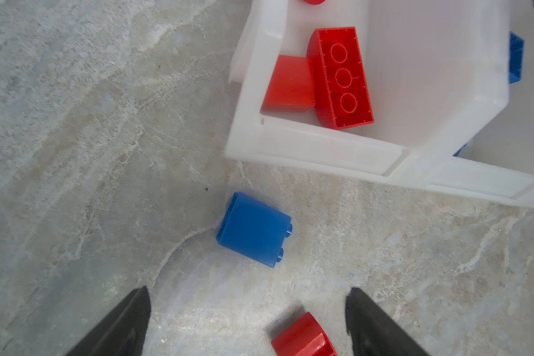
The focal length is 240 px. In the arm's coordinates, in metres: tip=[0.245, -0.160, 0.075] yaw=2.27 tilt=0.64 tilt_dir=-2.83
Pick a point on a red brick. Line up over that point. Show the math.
Red brick: pixel (305, 346)
Where the gripper would land: (222, 256)
Gap right in the picture ≈ 0.049 m
Gap up in the picture ≈ -0.049 m
Picture right, in the arm's axes = (cos(yaw), sin(yaw)) = (cos(2.27), sin(2.27)) = (-0.644, 0.765)
Picture up, in the arm's axes = (-sin(yaw), cos(yaw)) = (-0.765, -0.644)
Move = gap right · picture right + gap up · picture up = 0.049 · (-0.644, 0.765) + (-0.049) · (-0.765, -0.644) = (0.006, 0.069) m
Target = tip + move = (0.245, -0.160) + (0.006, 0.069) = (0.251, -0.091) m
Length of the move = √(0.006² + 0.069²) = 0.069 m
Lined up before moving (within 0.02 m)? 0.069 ≥ 0.02, so no
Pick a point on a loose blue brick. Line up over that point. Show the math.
Loose blue brick: pixel (253, 229)
Where the gripper would land: (222, 256)
Gap right in the picture ≈ 0.016 m
Gap up in the picture ≈ 0.017 m
Picture right, in the arm's axes = (cos(yaw), sin(yaw)) = (cos(2.27), sin(2.27)) = (-0.644, 0.765)
Picture up, in the arm's axes = (-sin(yaw), cos(yaw)) = (-0.765, -0.644)
Move = gap right · picture right + gap up · picture up = 0.016 · (-0.644, 0.765) + 0.017 · (-0.765, -0.644) = (-0.023, 0.001) m
Target = tip + move = (0.245, -0.160) + (-0.023, 0.001) = (0.222, -0.159) m
Length of the move = √((-0.023)² + 0.001²) = 0.023 m
Lined up before moving (within 0.02 m)? 0.023 ≥ 0.02, so no
